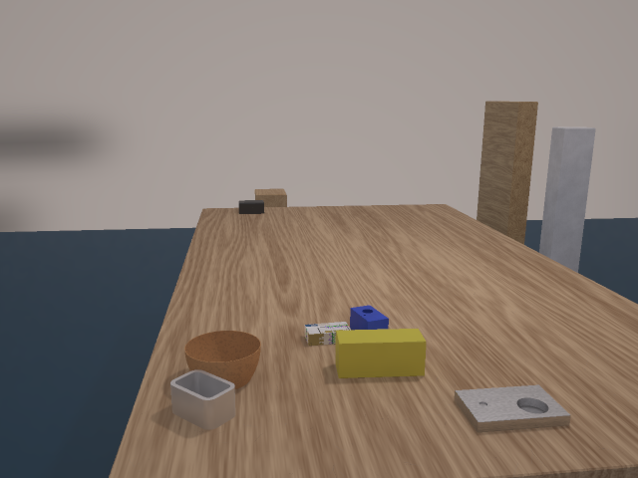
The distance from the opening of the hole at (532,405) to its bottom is 1.3 cm.
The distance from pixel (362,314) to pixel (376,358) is 17.3 cm.
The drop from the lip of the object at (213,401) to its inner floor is 3.9 cm.
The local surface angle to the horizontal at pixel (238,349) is 73°.
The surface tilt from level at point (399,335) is 0°.
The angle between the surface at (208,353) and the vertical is 19°.
